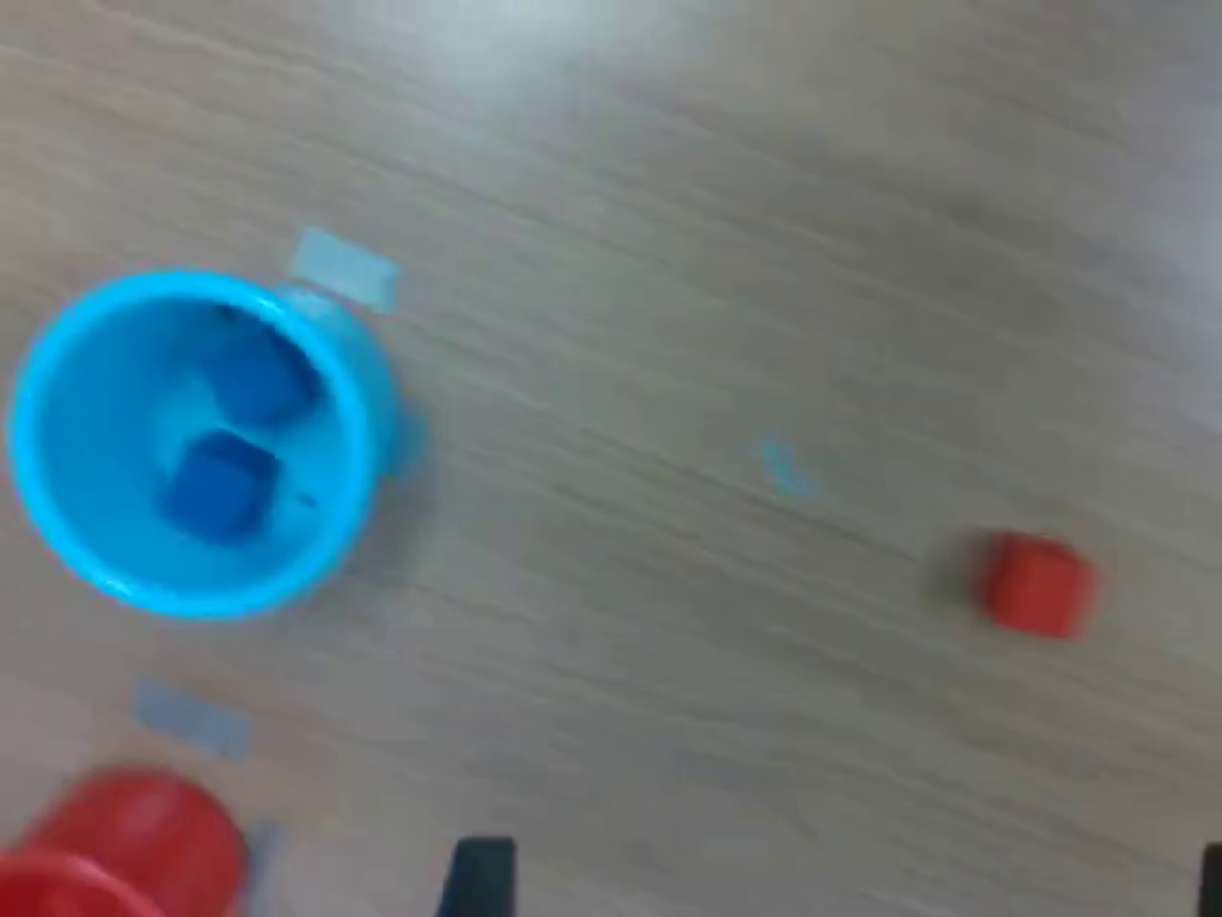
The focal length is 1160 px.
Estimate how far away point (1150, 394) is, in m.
0.384
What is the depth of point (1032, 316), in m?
0.379
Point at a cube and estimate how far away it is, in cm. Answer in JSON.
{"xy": [222, 482], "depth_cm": 37.5}
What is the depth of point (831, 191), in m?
0.370
